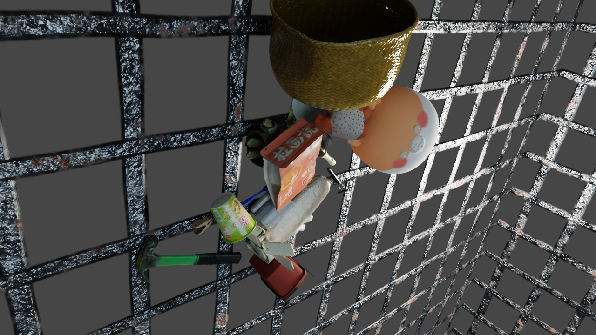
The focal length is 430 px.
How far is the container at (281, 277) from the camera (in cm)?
134.6
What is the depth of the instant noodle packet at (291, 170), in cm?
111.6
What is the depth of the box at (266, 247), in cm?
120.5
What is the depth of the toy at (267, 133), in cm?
111.0
